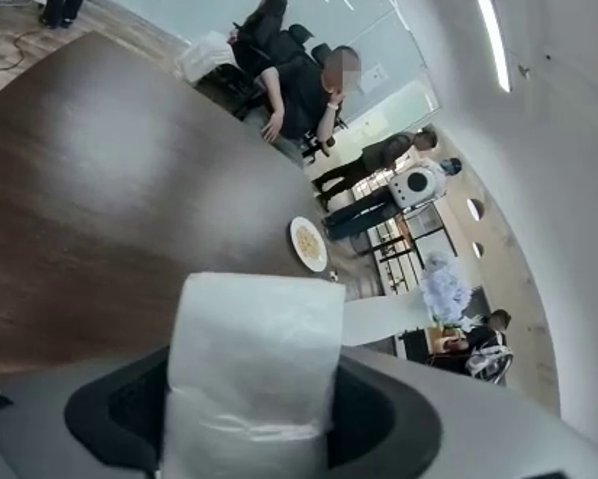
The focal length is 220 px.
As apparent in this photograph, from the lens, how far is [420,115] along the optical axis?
3.681 m

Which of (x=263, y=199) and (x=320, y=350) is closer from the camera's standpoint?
(x=320, y=350)

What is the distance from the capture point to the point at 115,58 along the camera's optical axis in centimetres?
28.5

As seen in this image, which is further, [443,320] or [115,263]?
[443,320]

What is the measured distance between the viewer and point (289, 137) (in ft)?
4.556

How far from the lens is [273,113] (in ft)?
3.828

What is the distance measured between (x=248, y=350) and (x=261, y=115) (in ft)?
4.553

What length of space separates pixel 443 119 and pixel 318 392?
194.76 inches

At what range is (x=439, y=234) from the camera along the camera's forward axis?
2617 mm

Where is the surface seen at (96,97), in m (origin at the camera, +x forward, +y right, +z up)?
(0.234, -0.328, 0.247)

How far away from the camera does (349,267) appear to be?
9.393 feet

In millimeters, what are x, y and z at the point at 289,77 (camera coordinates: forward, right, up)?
(1179, -20, 988)

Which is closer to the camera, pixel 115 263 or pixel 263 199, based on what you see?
pixel 115 263

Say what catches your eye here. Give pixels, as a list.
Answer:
- white plastic-wrapped tissue pack (250, 410)

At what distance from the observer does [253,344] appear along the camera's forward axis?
2.33 inches

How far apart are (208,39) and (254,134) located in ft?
5.950

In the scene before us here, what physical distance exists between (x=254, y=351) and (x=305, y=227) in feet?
1.808

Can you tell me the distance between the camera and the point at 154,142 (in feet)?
1.022
